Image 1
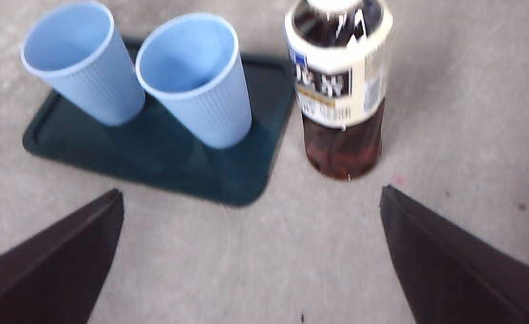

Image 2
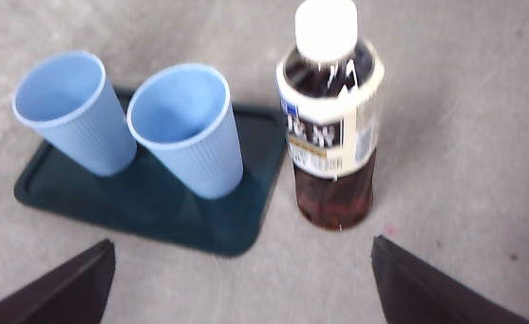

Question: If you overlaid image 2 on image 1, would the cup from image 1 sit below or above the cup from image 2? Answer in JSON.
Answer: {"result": "above"}

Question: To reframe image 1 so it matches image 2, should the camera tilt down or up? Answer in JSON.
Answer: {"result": "up"}

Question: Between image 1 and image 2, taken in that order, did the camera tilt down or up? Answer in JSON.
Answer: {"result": "up"}

